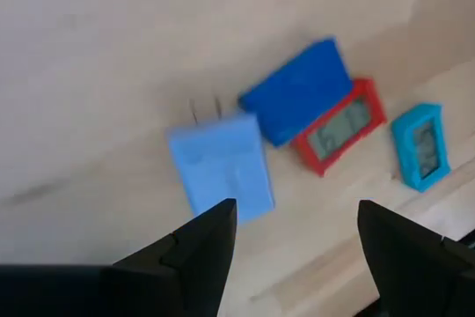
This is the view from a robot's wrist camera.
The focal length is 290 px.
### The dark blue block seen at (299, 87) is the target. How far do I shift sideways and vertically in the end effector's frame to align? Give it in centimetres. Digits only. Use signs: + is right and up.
(0.6, 3.9)

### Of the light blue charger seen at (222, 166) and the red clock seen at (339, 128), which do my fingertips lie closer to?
light blue charger

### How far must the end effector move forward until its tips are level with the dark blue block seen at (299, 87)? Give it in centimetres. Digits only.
6.9

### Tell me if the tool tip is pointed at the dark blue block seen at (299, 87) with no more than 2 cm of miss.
no

